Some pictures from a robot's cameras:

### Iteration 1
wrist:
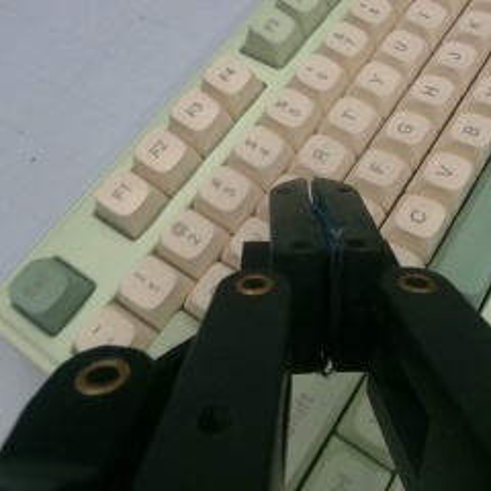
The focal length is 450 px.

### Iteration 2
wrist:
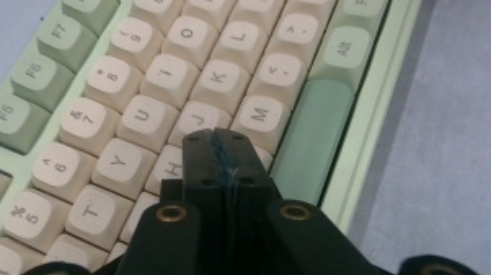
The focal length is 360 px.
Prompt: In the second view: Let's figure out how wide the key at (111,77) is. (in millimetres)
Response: 18 millimetres.

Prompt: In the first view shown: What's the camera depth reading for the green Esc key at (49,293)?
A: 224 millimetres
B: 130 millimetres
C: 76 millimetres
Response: B

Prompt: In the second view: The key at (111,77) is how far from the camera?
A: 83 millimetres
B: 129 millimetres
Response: B

